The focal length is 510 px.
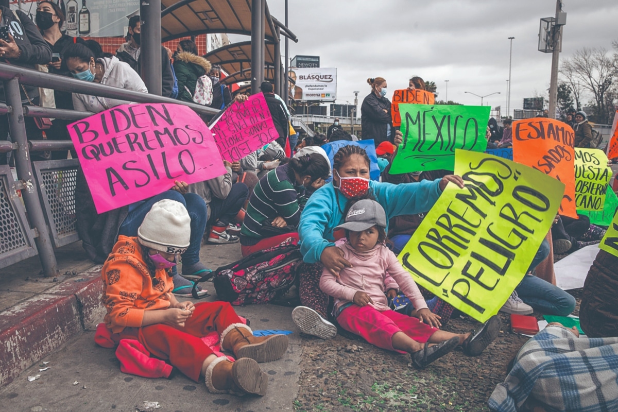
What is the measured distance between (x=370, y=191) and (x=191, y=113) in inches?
61.3

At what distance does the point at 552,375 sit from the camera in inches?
80.5

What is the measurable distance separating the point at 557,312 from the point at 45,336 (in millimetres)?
3390

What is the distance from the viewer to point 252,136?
5.67m

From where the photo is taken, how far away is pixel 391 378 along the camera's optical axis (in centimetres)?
259

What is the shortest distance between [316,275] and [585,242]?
4.05 meters

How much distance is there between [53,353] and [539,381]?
2375 millimetres

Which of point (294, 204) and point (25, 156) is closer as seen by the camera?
point (25, 156)

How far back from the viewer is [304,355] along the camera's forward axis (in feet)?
9.31

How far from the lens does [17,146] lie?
310cm

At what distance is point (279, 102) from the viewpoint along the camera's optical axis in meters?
6.59

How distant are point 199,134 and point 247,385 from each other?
7.30ft

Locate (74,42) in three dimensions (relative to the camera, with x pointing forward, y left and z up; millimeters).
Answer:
(4898, 2247, 1570)

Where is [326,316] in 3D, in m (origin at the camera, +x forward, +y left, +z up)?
(3.30, -0.11, -0.72)

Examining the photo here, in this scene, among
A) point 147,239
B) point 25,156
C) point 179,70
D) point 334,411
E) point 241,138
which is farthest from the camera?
point 179,70

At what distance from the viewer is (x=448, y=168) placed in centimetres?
410

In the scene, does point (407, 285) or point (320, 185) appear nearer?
point (407, 285)

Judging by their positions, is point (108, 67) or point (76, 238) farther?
point (108, 67)

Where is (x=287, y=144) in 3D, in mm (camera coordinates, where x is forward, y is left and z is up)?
(8953, 384, 1080)

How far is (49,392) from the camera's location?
7.57 ft

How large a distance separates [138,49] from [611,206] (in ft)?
20.0

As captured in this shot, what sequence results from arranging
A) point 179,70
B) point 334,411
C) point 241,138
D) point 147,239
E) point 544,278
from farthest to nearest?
point 179,70 → point 241,138 → point 544,278 → point 147,239 → point 334,411

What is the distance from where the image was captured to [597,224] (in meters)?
6.27
